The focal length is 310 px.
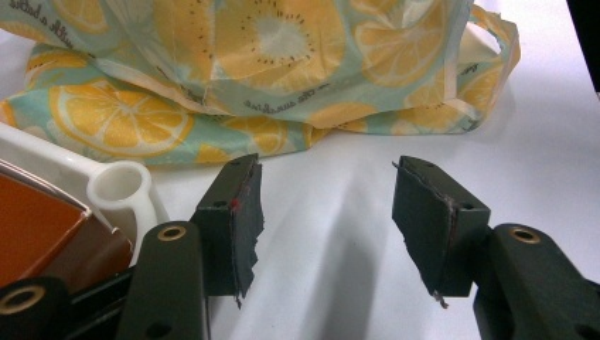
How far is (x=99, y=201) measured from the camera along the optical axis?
8.2 centimetres

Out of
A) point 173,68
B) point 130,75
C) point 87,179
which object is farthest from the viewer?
point 130,75

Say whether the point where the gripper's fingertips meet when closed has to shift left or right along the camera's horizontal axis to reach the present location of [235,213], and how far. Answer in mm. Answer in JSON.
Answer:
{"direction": "left", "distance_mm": 25}

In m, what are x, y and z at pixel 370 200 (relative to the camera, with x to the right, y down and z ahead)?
(0.031, 0.013, 0.136)

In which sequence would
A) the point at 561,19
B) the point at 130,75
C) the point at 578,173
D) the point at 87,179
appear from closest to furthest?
the point at 87,179, the point at 130,75, the point at 578,173, the point at 561,19

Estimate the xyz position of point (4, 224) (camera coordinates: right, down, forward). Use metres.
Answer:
(-0.055, 0.010, 0.057)

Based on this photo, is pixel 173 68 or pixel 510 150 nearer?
pixel 173 68

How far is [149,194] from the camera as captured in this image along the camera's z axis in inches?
3.43

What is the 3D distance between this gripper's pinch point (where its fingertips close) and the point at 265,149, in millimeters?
37

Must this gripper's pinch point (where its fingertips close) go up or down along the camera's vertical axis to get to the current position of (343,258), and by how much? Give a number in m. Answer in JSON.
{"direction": "down", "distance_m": 0.032}

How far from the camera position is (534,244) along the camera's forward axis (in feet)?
0.203

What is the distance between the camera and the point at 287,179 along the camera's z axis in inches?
5.47

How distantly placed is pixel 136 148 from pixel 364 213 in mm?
94

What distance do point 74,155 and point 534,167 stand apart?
19.9cm

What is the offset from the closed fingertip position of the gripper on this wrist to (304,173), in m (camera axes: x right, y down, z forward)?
(-0.008, -0.001, 0.030)

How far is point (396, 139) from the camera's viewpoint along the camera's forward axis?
160 mm

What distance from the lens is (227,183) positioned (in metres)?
0.081

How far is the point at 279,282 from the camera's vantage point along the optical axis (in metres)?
0.110

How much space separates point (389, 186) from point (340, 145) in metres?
0.032

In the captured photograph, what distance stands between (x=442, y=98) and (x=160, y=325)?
142mm

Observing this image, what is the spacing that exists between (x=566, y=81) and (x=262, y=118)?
21.7 cm

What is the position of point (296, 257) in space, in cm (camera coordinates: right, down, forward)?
(-0.1, 3.3, 11.7)

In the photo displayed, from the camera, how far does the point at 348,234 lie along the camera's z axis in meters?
0.125

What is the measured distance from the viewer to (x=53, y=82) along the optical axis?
108 millimetres

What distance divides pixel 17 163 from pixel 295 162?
0.324 ft

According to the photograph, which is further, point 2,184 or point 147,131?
point 147,131
